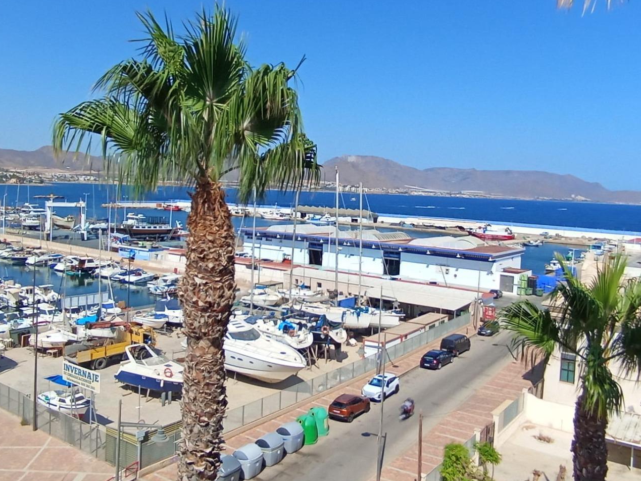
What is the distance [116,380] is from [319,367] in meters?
10.3

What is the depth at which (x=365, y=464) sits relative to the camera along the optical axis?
17945mm

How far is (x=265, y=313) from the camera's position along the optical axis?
40977mm

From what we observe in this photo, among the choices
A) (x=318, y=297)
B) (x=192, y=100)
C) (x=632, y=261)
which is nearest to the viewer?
(x=192, y=100)

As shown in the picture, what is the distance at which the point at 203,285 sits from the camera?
571 cm

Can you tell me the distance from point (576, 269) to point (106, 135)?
114ft

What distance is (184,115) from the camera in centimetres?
544

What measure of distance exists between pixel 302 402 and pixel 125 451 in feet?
25.8

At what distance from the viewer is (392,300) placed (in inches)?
1739

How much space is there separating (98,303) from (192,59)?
136ft

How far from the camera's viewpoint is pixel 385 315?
128 feet

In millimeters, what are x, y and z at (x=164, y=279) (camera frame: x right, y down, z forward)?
(-15372, 3768, 56267)

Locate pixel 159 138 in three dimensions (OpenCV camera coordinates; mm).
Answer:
(-1710, -1081, 5952)

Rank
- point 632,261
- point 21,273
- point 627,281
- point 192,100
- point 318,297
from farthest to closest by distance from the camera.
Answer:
point 21,273, point 318,297, point 632,261, point 627,281, point 192,100

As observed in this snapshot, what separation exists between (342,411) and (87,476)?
8.90m

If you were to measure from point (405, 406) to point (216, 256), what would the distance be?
17782 millimetres

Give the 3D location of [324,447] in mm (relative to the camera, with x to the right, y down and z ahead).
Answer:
(98, 6679, 19330)

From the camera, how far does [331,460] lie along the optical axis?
720 inches

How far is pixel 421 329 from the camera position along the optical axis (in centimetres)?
3525

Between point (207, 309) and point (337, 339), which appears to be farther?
point (337, 339)

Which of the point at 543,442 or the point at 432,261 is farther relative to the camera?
the point at 432,261

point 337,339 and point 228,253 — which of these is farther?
point 337,339

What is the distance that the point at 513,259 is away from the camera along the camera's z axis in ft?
156
